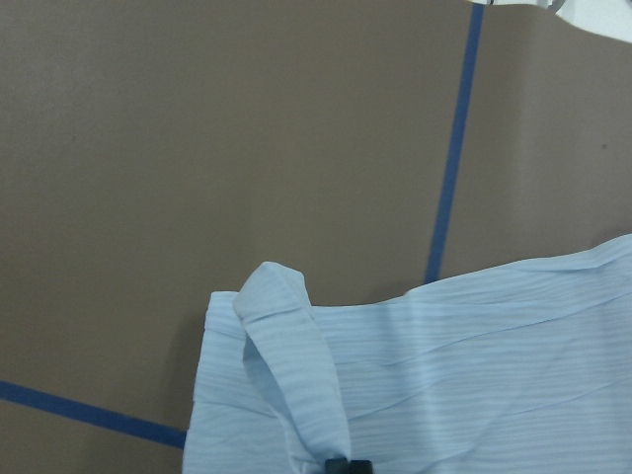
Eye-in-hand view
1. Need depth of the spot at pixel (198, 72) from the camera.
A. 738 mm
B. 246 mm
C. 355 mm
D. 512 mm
C. 355 mm
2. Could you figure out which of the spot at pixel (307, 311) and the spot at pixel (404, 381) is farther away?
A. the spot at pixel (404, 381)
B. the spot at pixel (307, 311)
A. the spot at pixel (404, 381)
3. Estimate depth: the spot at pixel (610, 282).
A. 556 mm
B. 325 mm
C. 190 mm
B. 325 mm
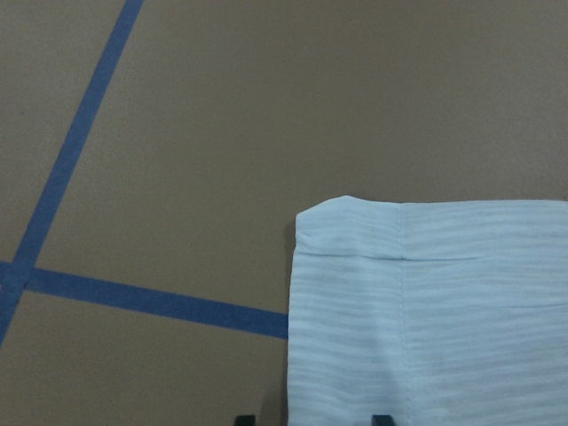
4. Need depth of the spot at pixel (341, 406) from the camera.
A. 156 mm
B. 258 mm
A. 156 mm
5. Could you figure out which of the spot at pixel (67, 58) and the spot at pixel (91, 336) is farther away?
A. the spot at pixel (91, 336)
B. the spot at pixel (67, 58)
B. the spot at pixel (67, 58)
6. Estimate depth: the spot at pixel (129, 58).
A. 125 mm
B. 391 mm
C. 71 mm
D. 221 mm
D. 221 mm
